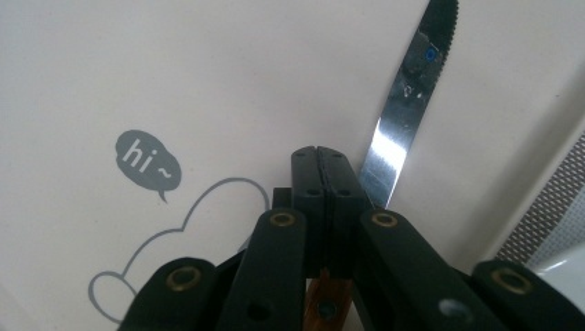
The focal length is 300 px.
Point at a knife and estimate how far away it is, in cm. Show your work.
Pixel: (422, 62)
Edge pixels: (389, 92), (425, 106)
Apparent size = sqrt((425 - 389)**2 + (106 - 92)**2) = 39 px
Actual size ~ 1.4 cm
Distance = focal length * actual size / apparent size = 300 * 1.4 / 39 = 10.8 cm
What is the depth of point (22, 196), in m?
0.118
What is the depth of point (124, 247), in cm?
11.1
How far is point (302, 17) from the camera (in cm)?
12.7
